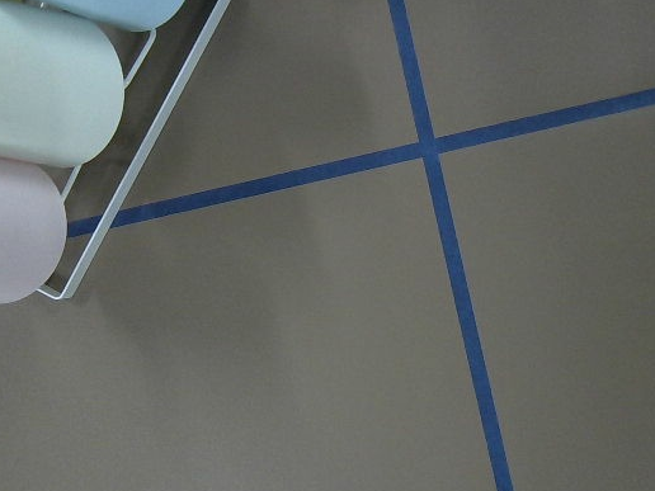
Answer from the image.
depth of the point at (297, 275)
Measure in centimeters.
around 39.0cm
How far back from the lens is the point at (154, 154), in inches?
around 15.7in
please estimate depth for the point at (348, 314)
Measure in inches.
around 15.2in
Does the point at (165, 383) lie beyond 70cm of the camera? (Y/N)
N
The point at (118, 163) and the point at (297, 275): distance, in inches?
around 5.6in
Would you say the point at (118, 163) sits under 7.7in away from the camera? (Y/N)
N
